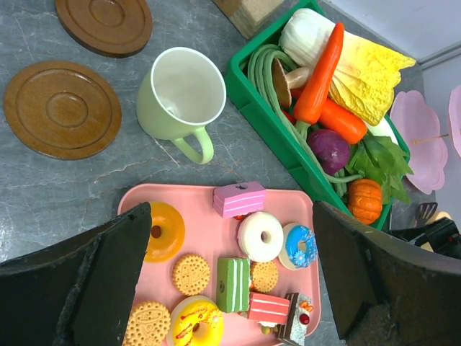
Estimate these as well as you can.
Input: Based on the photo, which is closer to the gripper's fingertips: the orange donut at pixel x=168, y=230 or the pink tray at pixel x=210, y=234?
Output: The orange donut.
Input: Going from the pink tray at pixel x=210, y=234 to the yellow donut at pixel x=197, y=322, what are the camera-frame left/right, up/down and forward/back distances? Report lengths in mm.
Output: 10 mm left; 90 mm down; 54 mm back.
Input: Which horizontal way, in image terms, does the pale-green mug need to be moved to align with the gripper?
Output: Right.
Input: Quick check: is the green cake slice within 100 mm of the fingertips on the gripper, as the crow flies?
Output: No.
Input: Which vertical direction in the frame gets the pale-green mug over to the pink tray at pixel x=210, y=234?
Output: Down.
